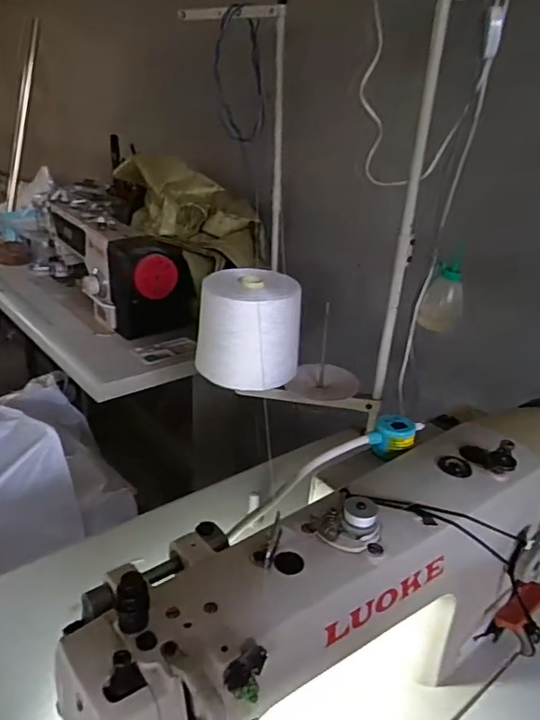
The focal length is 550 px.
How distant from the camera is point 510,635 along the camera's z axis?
1.906ft

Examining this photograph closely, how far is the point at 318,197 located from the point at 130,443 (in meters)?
1.173

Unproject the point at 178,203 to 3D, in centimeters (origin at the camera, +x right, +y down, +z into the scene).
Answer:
(-22.1, -37.8, 133.3)

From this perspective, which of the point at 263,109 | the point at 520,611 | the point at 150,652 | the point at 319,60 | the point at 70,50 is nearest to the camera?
the point at 150,652

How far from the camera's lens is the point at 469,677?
59.8 centimetres

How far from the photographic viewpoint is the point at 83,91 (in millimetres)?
2458

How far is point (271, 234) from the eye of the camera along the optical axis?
127.9 cm

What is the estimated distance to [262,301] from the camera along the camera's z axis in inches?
31.35

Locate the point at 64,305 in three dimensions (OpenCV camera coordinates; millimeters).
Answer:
(-551, -146, 1476)

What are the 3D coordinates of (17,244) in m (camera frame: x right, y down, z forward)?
(-0.821, -0.375, 1.787)

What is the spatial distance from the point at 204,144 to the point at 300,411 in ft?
2.355

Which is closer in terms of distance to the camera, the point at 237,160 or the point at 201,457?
the point at 237,160

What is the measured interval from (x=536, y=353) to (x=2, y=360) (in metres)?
2.269

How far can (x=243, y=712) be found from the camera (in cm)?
32.3

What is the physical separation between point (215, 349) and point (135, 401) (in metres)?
1.200

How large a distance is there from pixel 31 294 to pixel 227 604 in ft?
4.668

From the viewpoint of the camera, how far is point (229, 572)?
0.370m

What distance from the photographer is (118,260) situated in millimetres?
1221

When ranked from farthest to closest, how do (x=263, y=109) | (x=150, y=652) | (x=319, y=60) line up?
(x=319, y=60)
(x=263, y=109)
(x=150, y=652)

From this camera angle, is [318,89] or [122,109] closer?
[318,89]

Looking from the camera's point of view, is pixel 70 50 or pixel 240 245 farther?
pixel 70 50

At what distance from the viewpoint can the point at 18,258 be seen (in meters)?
1.722

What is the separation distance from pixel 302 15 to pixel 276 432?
1108 millimetres
